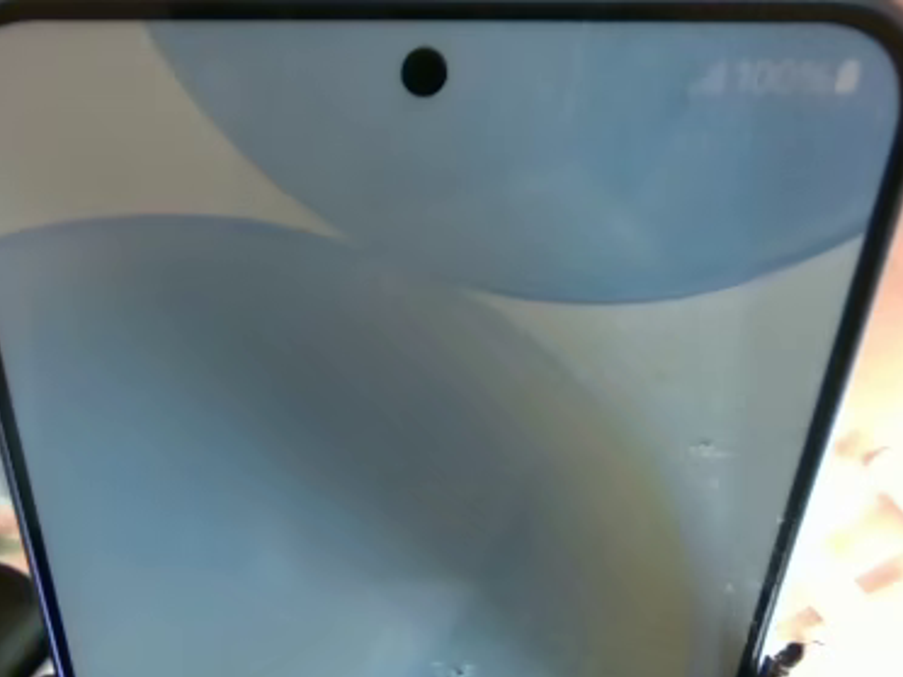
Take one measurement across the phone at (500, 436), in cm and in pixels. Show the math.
Real size ≈ 7.6 cm
Opposite edges: (1, 436), (826, 436)
Size in pixels = 826 - 1 = 825 px
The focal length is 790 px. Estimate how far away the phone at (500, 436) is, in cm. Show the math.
Distance from the camera = focal length × real size / size in pixels = 790 × 7.6 / 825 = 7.3 cm
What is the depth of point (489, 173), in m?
0.06
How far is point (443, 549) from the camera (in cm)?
7.9
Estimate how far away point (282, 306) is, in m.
0.07
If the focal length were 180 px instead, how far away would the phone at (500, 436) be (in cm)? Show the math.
Distance from the camera = focal length × real size / size in pixels = 180 × 7.6 / 825 = 1.7 cm
